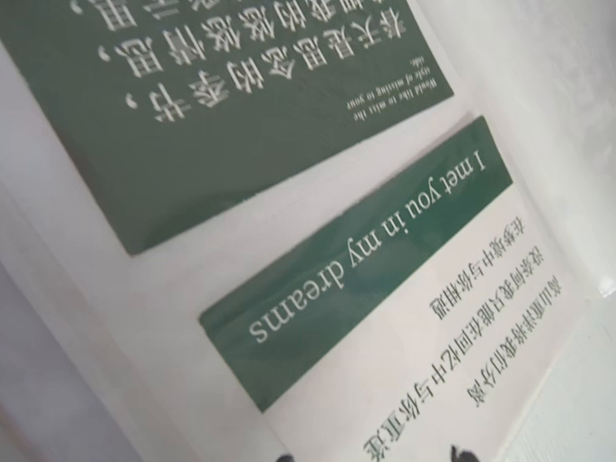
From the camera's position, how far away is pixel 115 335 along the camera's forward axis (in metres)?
0.135

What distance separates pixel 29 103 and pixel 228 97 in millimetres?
63

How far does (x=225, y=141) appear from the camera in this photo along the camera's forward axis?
15.3cm

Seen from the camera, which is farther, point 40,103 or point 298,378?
point 298,378

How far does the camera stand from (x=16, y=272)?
0.128m

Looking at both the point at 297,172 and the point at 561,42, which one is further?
the point at 561,42

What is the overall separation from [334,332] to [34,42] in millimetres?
139

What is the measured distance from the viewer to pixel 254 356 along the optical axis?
14.9 cm

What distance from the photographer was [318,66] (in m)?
0.172

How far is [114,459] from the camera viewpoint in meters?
0.134

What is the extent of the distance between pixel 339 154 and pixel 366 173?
0.015 meters

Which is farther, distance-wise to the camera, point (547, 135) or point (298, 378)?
point (547, 135)

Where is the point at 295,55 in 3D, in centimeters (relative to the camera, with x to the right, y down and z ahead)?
(-0.4, -6.9, 16.8)

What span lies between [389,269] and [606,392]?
0.523 feet

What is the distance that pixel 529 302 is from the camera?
8.20 inches

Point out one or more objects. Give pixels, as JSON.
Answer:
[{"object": "green band", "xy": [367, 286]}]

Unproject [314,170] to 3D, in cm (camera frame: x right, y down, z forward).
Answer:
(0.3, -2.3, 16.6)

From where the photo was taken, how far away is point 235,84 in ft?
0.512
